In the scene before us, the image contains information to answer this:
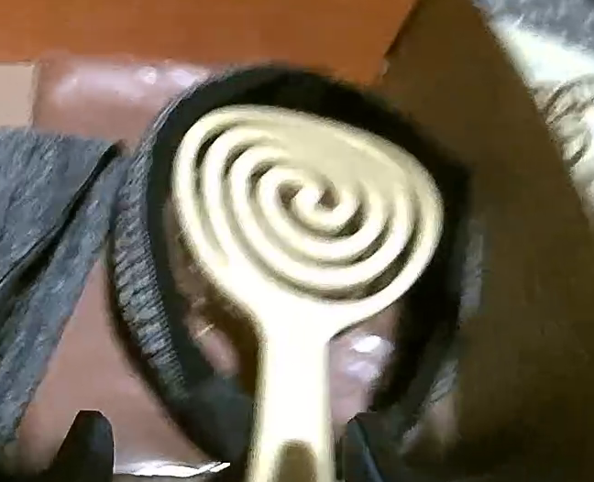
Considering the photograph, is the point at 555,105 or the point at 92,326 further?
the point at 555,105

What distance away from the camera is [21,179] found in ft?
0.54

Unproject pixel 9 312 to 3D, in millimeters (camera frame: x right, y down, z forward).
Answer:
(-83, 20, 148)

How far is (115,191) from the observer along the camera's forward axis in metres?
0.18

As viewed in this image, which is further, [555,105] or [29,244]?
[555,105]

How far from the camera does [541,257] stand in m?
0.18

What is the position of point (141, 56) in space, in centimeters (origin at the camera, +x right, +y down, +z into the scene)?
(-6.8, -8.4, 23.8)

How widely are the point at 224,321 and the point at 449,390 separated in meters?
0.10

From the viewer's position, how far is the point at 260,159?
0.624 ft

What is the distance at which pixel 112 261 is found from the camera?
18.4cm

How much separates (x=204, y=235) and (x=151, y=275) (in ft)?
0.07

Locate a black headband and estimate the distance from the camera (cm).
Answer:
(156, 278), 15.4 cm

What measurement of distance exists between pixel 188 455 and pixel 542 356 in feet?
0.40

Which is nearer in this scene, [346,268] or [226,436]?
[226,436]

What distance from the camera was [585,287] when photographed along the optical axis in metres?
0.17

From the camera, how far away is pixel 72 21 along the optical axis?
0.21m

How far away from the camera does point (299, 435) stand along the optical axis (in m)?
0.14

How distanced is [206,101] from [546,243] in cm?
12.6
